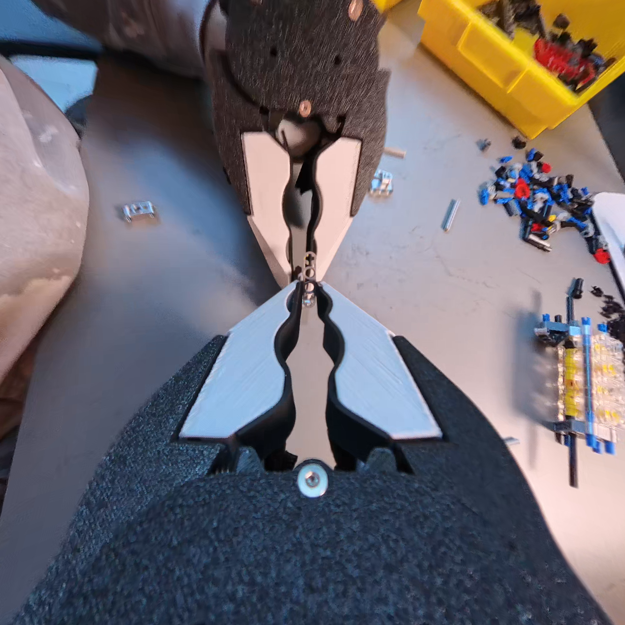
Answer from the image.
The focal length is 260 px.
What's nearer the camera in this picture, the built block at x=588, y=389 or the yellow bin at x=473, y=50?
the built block
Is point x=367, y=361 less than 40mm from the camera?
nope
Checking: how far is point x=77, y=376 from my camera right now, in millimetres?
165mm
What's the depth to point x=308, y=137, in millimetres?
157mm
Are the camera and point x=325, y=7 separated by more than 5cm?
yep
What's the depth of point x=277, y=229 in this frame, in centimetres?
16.0cm
